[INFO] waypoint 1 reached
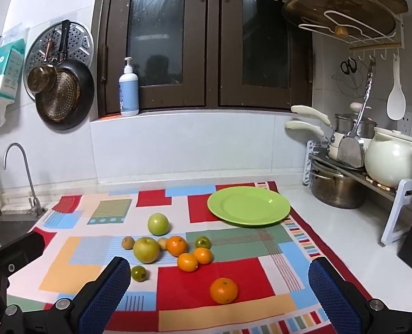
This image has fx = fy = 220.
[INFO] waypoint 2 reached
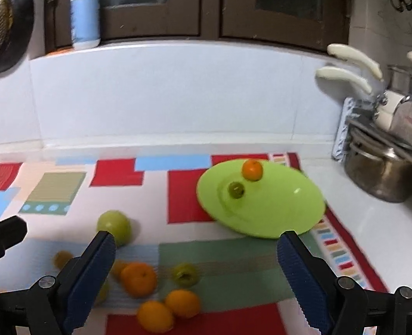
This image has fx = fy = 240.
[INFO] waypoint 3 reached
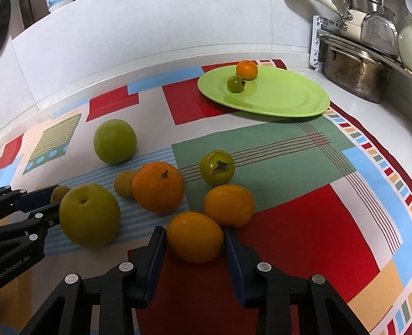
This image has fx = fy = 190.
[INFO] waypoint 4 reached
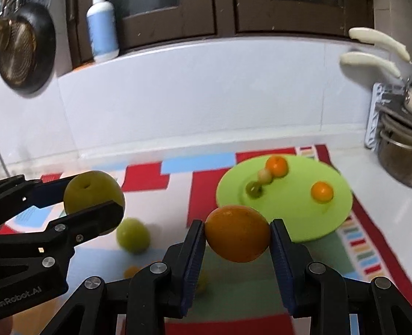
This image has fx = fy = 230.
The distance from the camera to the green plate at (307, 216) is 301 millimeters.
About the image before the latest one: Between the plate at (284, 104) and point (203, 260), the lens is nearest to point (203, 260).
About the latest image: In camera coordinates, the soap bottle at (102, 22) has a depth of 359 millimeters.
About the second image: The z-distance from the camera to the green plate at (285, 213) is 366 millimeters.
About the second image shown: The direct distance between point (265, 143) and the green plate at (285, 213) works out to 198 millimeters.
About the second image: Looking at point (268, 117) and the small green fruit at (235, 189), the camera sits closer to the small green fruit at (235, 189).
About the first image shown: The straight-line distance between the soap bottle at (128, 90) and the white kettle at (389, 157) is 708 millimeters.
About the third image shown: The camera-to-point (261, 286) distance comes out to 64 millimeters.
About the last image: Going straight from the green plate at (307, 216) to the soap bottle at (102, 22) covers 525 millimeters.
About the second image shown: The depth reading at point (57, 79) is 397 millimeters.
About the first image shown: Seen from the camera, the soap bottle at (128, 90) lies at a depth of 593 millimeters.
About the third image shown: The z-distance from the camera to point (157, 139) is 219 millimeters.
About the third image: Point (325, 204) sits 140 millimeters from the camera.
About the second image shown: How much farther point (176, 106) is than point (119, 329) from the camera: 278 millimeters.
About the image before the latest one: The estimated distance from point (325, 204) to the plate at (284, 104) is 170 millimeters.
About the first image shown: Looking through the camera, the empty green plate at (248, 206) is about 570 millimeters away.
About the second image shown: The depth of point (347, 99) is 470 millimeters.
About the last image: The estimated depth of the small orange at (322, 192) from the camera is 310 millimeters.
